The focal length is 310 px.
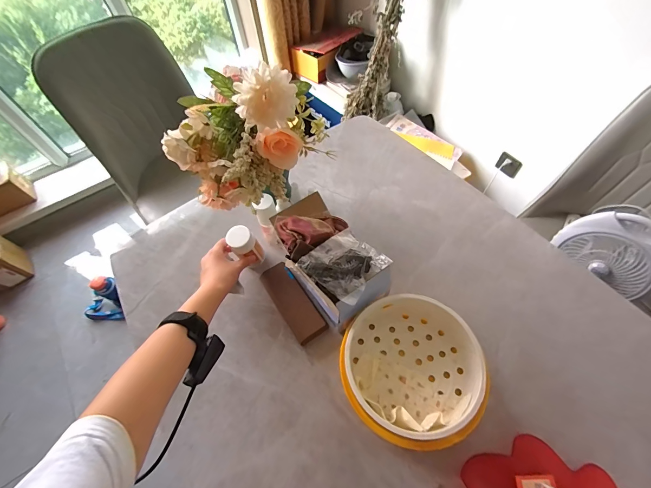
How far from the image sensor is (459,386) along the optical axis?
0.509m

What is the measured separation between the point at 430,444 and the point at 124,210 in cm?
185.3

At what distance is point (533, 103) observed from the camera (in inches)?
46.58

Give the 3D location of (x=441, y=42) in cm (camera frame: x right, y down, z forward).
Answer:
(45.1, -78.7, 122.3)

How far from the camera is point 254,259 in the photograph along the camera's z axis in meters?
0.598

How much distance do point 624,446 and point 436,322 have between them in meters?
0.314

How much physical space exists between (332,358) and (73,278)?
1444 millimetres

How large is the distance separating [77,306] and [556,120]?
81.01 inches

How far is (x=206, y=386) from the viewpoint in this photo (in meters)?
0.543

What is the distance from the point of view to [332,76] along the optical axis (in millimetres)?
1445

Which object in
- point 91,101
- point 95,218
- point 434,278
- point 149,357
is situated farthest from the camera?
point 95,218

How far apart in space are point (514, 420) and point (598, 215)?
549 millimetres

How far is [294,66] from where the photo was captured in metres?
1.502

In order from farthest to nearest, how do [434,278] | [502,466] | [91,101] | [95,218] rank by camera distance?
[95,218]
[91,101]
[434,278]
[502,466]

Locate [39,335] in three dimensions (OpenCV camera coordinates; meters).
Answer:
(-1.217, 0.390, 1.333)

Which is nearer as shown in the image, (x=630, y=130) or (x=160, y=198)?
(x=630, y=130)

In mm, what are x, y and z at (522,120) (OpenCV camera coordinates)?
(770, -482, 1227)

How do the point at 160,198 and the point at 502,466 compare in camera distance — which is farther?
the point at 160,198

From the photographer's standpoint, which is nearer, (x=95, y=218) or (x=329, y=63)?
(x=329, y=63)

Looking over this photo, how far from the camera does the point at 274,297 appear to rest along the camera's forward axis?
1.986ft

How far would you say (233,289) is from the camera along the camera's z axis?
54.9cm

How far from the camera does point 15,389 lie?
1.201 metres

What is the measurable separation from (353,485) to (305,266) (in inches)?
12.80
